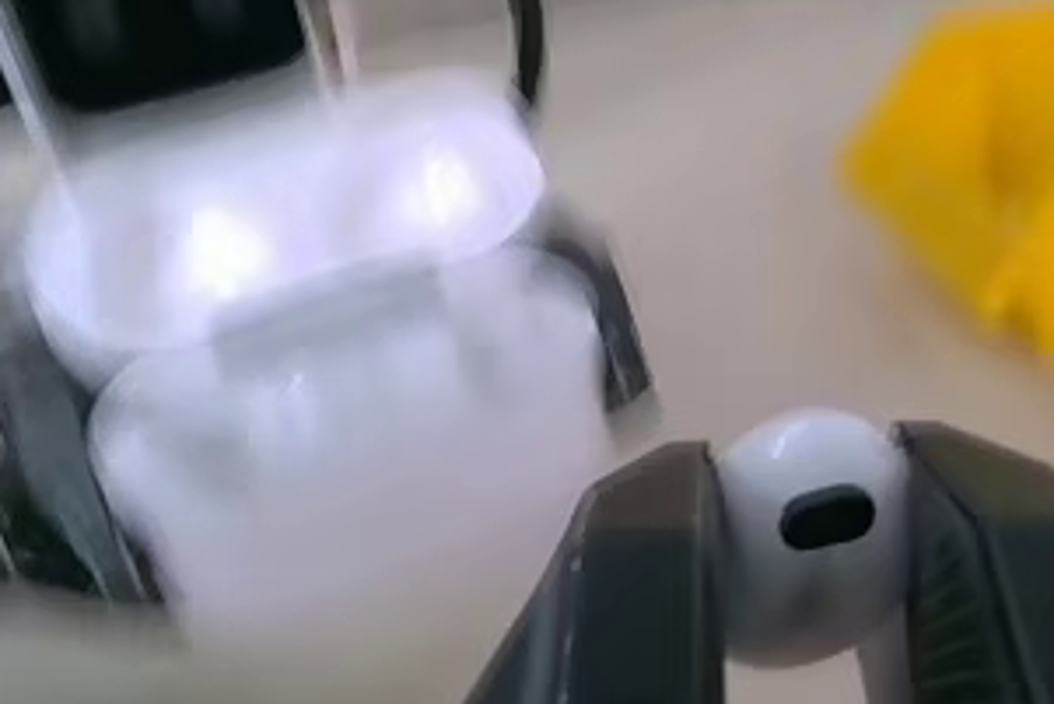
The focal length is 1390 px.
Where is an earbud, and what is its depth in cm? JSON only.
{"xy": [810, 481], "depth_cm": 9.1}
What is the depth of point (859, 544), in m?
0.091
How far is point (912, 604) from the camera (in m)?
0.088
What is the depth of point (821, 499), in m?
0.090
